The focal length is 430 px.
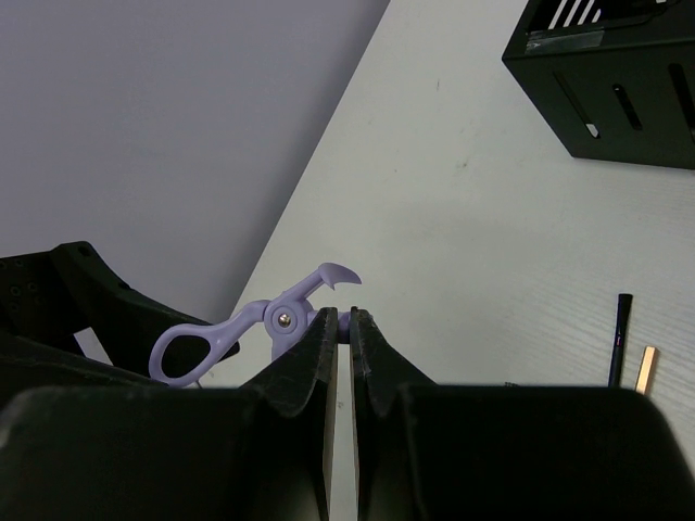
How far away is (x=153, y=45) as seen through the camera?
52.8cm

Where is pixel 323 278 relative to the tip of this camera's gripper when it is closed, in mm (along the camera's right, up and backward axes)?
(-8, 13, -11)

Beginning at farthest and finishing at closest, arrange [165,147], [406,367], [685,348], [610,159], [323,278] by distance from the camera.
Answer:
[165,147] > [610,159] > [685,348] > [323,278] > [406,367]

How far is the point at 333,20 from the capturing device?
65.6cm

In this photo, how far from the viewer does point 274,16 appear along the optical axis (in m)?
0.603

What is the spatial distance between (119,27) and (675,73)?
0.553 m

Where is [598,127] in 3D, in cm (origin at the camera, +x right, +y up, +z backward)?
(17.5, 9.0, -29.1)

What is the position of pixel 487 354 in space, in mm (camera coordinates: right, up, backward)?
(116, -77, -344)

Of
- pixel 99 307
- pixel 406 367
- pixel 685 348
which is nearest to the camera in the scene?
pixel 406 367

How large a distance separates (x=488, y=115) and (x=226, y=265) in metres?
0.434

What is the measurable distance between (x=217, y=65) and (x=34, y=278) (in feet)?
1.475

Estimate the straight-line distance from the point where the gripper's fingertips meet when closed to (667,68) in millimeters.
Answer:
211

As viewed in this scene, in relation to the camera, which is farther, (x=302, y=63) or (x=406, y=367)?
(x=302, y=63)

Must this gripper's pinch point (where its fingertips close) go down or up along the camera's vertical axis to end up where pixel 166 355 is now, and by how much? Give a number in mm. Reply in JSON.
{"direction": "down", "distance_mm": 25}

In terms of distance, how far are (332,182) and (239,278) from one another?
22.6cm

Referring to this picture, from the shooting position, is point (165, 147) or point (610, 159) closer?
point (610, 159)

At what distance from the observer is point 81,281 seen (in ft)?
0.771

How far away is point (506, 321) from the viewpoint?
34.3 cm

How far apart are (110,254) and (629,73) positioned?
0.584 meters

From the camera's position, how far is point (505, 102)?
0.425 m

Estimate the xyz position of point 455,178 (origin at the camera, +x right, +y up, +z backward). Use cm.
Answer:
(11.4, 8.2, -43.5)

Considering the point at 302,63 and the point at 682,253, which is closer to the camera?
the point at 682,253

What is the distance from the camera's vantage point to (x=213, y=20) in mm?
559

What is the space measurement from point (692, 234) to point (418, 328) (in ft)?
0.711

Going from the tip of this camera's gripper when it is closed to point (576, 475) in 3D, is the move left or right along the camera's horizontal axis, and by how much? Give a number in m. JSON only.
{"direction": "right", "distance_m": 0.016}

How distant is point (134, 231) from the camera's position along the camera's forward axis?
1.894 feet

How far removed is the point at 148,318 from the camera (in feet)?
0.753
